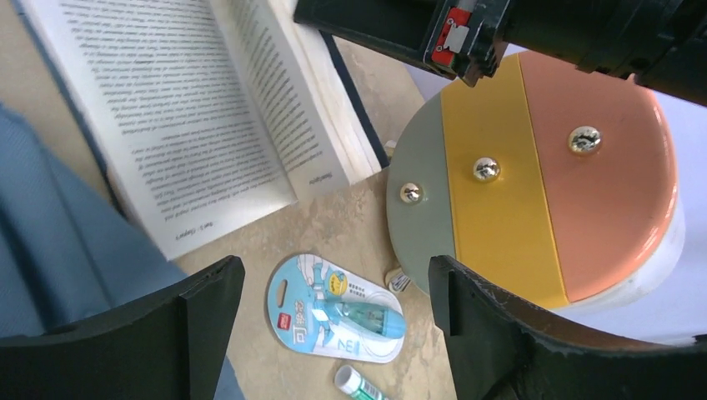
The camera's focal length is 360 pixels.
From where the picture was taken, the spot at (450, 194) is about 32.8 cm away.
From where the picture was taken, the green-capped tube at (356, 383) is about 29.8 cm away.
From where the picture was taken, the spot at (26, 238) is about 15.4 cm away.
From where the picture was taken, the spot at (136, 82) is about 24.4 cm away.
From where the picture was taken, the spot at (239, 332) is about 25.4 cm away.
